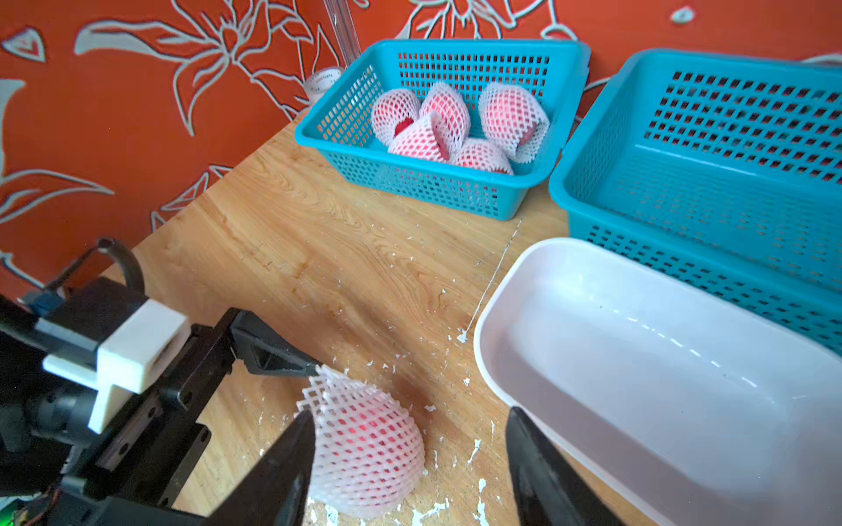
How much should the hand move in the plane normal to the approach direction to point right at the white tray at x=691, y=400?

right: 243 millimetres and down: 132 millimetres

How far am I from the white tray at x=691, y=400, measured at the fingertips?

300 millimetres

